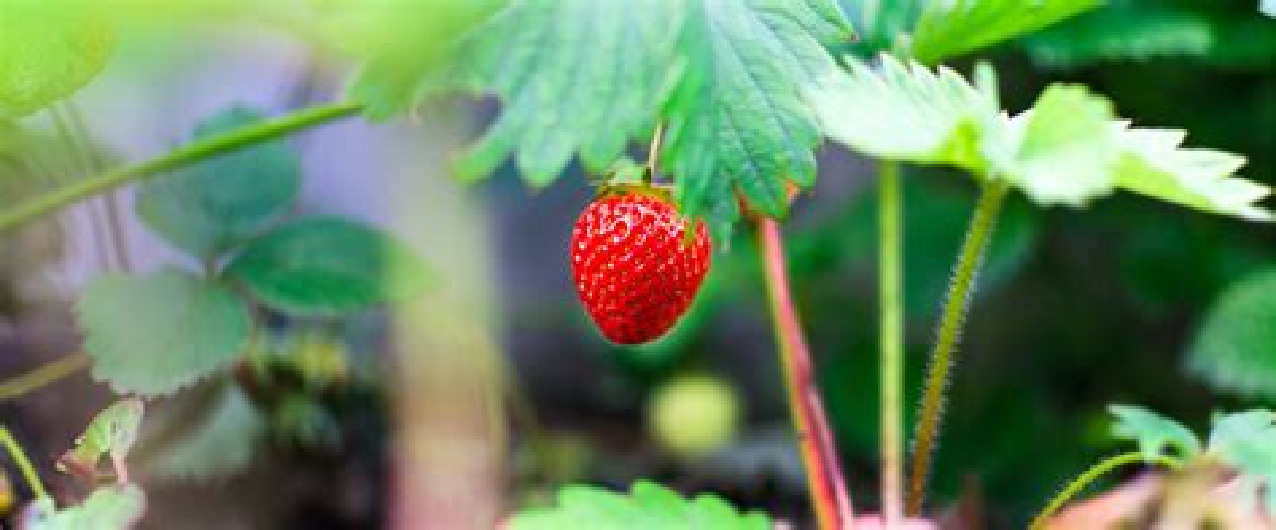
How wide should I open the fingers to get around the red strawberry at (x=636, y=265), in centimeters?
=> 2.1
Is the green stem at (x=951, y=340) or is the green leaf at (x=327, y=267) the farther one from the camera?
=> green leaf
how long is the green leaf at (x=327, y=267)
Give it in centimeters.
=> 3.6
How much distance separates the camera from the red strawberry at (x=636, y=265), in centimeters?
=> 36.3
